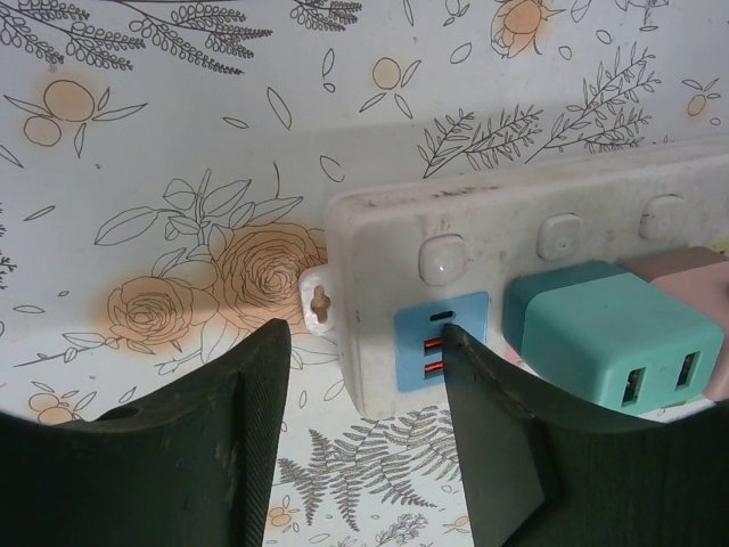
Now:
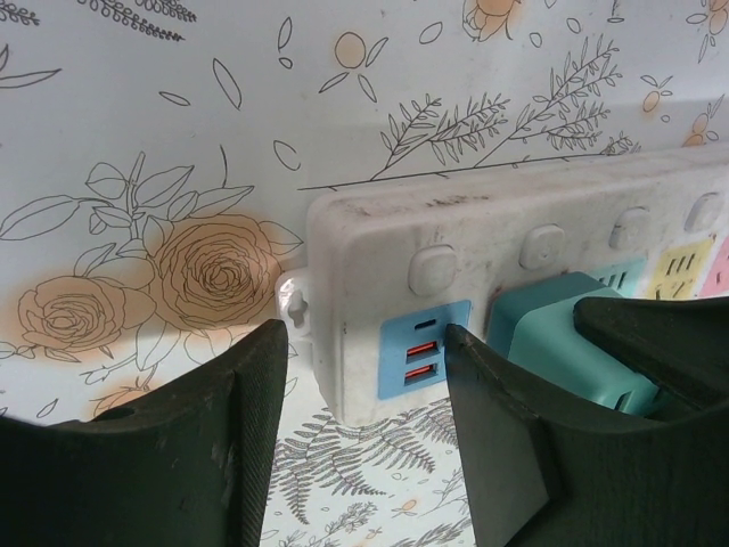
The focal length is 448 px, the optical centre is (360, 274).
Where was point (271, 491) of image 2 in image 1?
[321, 493]
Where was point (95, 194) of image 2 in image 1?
[170, 205]
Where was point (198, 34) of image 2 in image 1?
[255, 68]
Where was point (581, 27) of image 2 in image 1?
[612, 38]
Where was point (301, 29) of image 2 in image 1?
[342, 57]
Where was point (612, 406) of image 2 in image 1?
moved
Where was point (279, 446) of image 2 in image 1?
[329, 447]
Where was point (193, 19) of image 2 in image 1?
[251, 56]
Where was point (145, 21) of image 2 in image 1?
[212, 60]
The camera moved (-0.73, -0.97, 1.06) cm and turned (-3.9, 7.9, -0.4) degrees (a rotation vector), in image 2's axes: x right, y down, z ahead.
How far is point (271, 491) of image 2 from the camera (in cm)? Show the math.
Same point in image 1: (321, 493)
Lens distortion: small
Without the rotation = (321, 493) rotated by (3.9, -7.9, 0.4) degrees = (258, 460)
Shift in y = 460 − 491 = -31 px
Pixels from centre = 460 − 274 = 186 px
Depth = (focal length × move down − pixels from centre × move ahead) ÷ shift = (448 × (-0.97) − 186 × 1.06) ÷ (-31) = (-434.56 − 197.16) ÷ (-31) = -631.72 ÷ (-31) = 20.4 cm
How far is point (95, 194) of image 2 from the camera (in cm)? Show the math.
Same point in image 1: (170, 205)
Lens distortion: small
Without the rotation = (170, 205) rotated by (3.9, -7.9, 0.4) degrees = (89, 165)
Shift in y = 165 − 194 = -29 px
Pixels from centre = 165 − 274 = -109 px
Depth = (focal length × move down − pixels from centre × move ahead) ÷ shift = (448 × (-0.97) − (-109) × 1.06) ÷ (-29) = (-434.56 − (-115.54)) ÷ (-29) = -319.02 ÷ (-29) = 11.0 cm
